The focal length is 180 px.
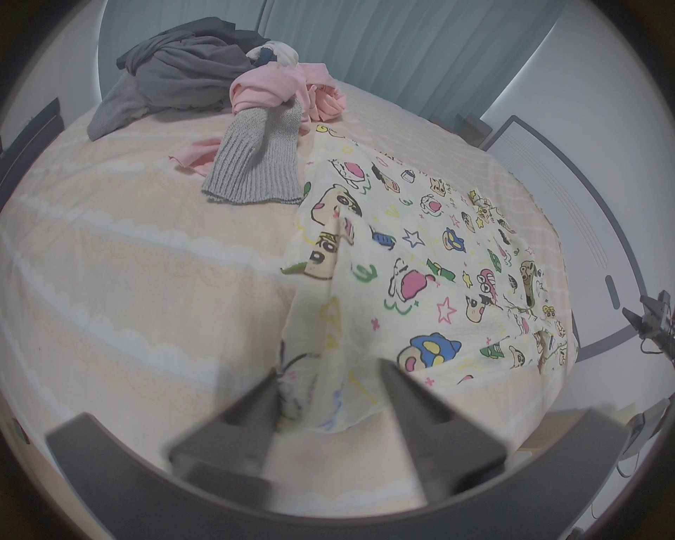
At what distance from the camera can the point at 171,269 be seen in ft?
0.320

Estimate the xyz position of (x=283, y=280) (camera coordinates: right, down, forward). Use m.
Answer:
(-0.038, 0.007, 0.124)

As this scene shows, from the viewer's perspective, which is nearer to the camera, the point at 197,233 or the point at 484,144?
the point at 197,233

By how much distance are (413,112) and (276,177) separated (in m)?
1.568

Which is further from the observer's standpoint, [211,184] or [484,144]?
[484,144]

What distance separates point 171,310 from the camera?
88 mm

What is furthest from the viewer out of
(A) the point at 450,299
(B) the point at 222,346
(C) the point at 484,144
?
(C) the point at 484,144

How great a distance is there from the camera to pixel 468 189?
0.411 m

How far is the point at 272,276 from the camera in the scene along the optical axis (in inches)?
4.85

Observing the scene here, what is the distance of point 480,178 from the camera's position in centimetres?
53.6

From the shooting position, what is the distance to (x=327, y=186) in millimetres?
153

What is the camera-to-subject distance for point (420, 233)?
0.202 meters

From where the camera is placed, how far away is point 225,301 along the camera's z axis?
0.104 m

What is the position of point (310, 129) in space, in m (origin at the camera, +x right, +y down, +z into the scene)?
(-0.044, -0.229, 0.248)

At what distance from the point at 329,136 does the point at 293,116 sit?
0.172 feet

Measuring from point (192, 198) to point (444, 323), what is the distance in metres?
0.246

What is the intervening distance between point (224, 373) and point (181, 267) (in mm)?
76

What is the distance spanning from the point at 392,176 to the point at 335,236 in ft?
0.605

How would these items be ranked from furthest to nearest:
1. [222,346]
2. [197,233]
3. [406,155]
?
[406,155]
[197,233]
[222,346]

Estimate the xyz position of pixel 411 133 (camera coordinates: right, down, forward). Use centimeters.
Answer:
(24.0, -44.4, 48.0)

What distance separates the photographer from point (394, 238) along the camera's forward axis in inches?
7.11

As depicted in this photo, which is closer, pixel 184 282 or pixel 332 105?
pixel 184 282

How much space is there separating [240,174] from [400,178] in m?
0.225
